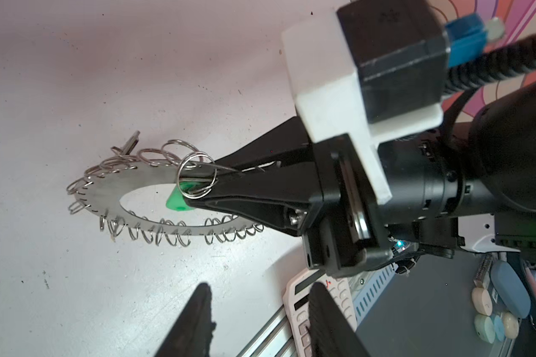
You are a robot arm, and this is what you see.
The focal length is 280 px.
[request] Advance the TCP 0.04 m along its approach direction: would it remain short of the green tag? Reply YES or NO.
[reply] YES
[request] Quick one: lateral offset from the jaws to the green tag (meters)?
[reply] Looks like 0.06 m to the left.
